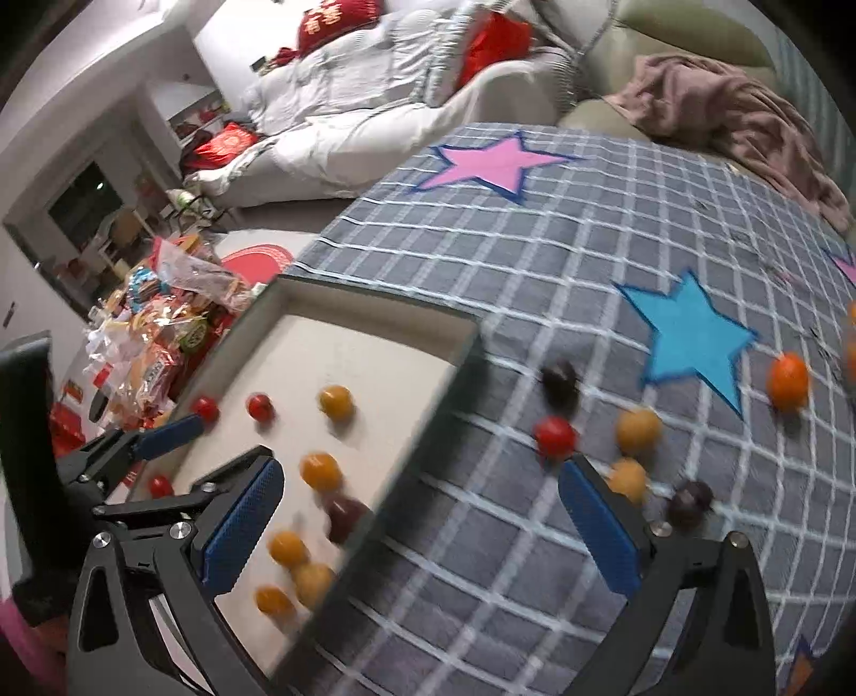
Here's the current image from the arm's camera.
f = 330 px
If the yellow tomato near (336, 403) were moved slightly leftward in the frame, would it get farther from the blue star in the image? Answer in JSON.
Answer: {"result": "yes"}
Suppose a bug flipped the camera feed horizontally. Would the red tomato near (555, 435) then show up to the right or left of the yellow tomato near (336, 403)? Answer in JSON.
Answer: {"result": "left"}
If someone accidentally deleted half the image and the blue star survived, which half went, left or right? Answer in JSON.
Answer: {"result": "left"}
